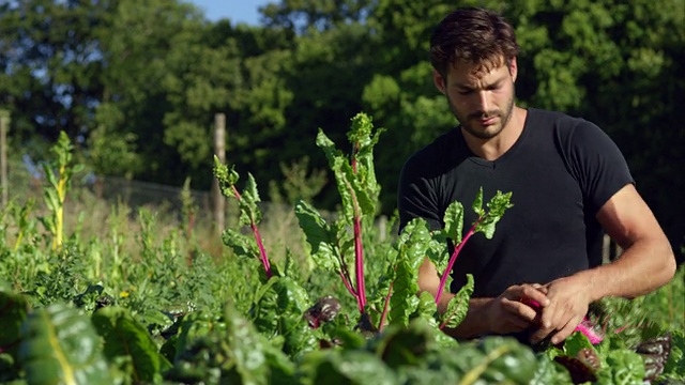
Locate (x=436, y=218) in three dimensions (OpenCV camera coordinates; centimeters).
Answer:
(28, 8, 299)

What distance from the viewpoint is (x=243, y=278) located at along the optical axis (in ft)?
15.5

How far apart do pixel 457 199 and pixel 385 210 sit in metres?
32.2

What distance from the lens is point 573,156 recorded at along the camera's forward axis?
2984 mm

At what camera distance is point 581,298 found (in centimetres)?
206

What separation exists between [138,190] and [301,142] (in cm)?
1769

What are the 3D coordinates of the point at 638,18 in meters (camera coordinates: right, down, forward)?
(9.23, -5.43, 31.69)

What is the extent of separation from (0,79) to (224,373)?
175ft

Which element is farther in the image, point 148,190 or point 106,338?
point 148,190

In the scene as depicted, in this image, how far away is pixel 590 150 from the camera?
291cm

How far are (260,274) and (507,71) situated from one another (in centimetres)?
135

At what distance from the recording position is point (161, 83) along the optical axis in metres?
50.4

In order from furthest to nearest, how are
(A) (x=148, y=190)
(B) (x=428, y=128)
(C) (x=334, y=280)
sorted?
(B) (x=428, y=128)
(A) (x=148, y=190)
(C) (x=334, y=280)

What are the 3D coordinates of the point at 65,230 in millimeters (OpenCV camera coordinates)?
(-2290, 315, 8406)

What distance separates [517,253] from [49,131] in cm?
5322

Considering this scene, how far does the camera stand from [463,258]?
3.08m

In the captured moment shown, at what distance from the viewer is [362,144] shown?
5.68ft

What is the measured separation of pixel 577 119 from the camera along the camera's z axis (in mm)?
3035

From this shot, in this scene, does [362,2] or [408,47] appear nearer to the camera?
[408,47]

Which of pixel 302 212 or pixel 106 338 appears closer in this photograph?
pixel 106 338

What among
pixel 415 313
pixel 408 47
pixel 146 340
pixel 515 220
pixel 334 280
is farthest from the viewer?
pixel 408 47

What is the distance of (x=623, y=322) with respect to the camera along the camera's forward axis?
1.66 meters

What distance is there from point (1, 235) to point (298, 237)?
450cm
